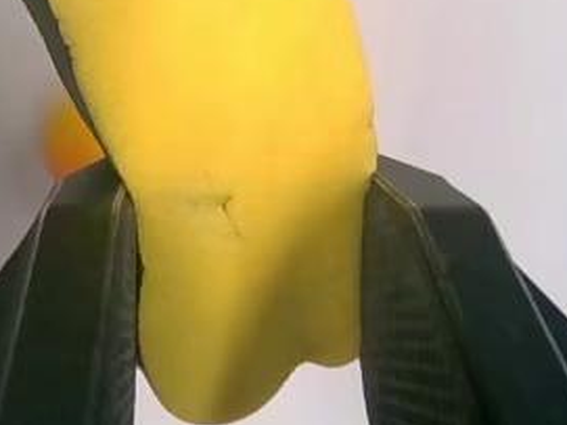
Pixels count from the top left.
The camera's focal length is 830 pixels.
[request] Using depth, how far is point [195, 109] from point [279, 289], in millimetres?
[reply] 21 mm.
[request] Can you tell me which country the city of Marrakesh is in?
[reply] Morocco
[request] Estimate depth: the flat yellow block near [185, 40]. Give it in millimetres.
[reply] 81 mm.
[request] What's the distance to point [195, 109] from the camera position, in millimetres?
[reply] 82 mm.
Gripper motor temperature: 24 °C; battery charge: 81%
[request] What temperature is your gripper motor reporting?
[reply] My gripper motor is reporting 24 °C.
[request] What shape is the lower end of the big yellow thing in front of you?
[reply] Its lower end is rounded and uneven, with a larger lobe on the left and a notch towards the right.
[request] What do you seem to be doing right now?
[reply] Gripping a yellow object
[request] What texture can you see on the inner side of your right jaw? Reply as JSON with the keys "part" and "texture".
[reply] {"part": "right jaw", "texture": "fine ridges"}
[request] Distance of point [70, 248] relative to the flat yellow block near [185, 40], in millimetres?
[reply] 25 mm.
